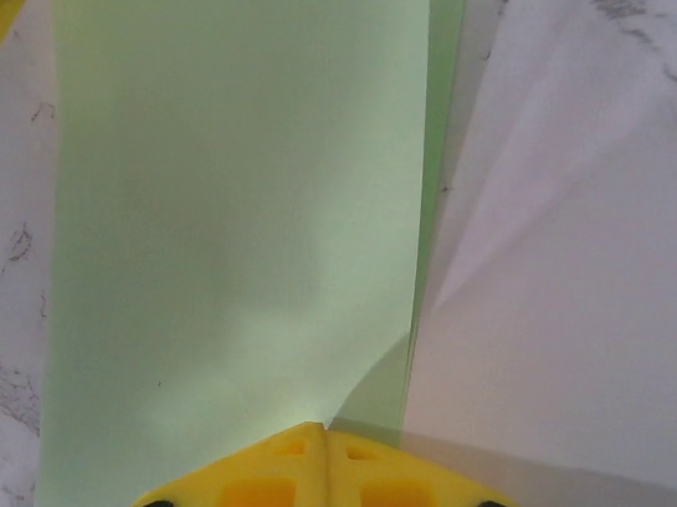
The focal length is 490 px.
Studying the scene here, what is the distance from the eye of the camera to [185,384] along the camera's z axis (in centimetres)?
9.2

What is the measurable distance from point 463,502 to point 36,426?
0.10m

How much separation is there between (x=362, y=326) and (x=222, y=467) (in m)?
0.03

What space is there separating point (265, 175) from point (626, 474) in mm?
64

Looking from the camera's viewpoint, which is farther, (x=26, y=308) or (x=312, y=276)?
(x=26, y=308)

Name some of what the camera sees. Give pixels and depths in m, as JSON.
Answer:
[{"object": "sheet", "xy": [229, 210], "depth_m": 0.083}]

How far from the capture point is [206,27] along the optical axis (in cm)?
8.1

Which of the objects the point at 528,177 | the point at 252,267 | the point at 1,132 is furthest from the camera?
the point at 1,132

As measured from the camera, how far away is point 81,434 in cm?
11.0

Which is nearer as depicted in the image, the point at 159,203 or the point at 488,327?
the point at 488,327

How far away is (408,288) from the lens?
6.9 cm

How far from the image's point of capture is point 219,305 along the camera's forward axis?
8.6cm

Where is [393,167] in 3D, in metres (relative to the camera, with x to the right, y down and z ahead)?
(0.008, -0.012, 0.068)

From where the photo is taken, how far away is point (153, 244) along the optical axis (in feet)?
0.30

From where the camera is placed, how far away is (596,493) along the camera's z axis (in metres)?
0.06

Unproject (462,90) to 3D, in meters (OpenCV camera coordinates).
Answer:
(0.016, -0.021, 0.063)

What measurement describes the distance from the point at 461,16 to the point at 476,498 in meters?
0.06

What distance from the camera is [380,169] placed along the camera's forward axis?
0.07 m
